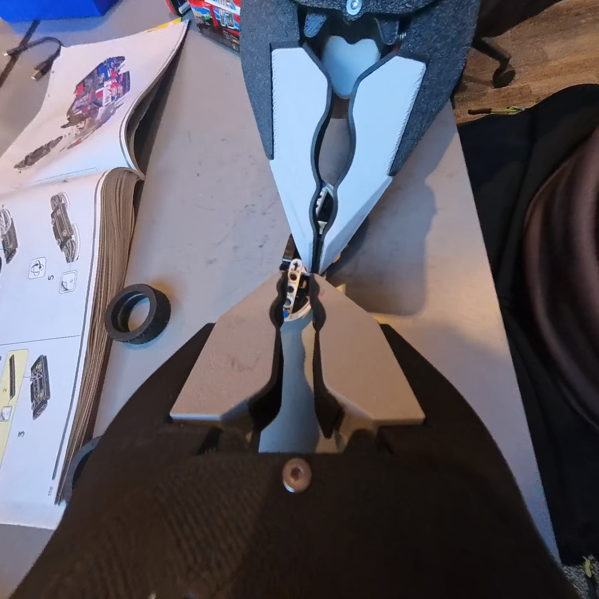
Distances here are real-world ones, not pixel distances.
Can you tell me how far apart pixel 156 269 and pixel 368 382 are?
19.2 centimetres

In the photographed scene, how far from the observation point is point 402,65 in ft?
0.33

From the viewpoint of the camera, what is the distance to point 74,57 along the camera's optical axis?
0.34 metres

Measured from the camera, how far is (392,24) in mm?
95

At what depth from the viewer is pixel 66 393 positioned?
0.16 meters

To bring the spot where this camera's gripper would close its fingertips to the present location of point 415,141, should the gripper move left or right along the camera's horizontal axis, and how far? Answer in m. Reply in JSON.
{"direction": "right", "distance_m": 0.051}

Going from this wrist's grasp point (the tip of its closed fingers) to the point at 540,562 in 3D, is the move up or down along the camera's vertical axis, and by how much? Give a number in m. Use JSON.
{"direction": "down", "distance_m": 0.060}

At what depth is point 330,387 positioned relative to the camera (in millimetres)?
71

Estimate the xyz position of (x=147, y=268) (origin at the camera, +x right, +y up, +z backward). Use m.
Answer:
(-0.123, 0.025, -0.203)

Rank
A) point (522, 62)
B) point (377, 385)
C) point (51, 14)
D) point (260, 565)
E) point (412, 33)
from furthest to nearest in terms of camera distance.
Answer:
point (522, 62), point (51, 14), point (412, 33), point (377, 385), point (260, 565)

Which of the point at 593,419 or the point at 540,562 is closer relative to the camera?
the point at 540,562

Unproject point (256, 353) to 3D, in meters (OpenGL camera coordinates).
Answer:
(-0.014, -0.018, -0.082)

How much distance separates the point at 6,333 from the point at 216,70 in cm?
31.4

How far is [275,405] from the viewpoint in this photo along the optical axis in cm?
7.7

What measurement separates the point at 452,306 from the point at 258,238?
5.43 inches

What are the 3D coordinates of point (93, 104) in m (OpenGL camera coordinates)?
(-0.239, 0.227, -0.292)

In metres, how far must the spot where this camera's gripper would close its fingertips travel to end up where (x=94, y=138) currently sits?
0.25

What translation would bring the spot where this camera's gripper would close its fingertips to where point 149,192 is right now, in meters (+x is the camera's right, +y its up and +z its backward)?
(-0.138, 0.083, -0.079)

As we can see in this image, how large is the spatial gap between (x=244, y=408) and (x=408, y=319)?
11.6 cm

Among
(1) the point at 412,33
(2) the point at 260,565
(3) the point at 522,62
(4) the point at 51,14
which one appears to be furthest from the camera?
(3) the point at 522,62

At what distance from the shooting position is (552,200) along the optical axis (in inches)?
7.89

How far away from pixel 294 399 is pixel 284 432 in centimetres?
1.8

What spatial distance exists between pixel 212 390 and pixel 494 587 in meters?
0.07

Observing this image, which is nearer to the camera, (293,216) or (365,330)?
(365,330)

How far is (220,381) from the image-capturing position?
0.240ft

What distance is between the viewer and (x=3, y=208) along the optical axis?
0.719ft
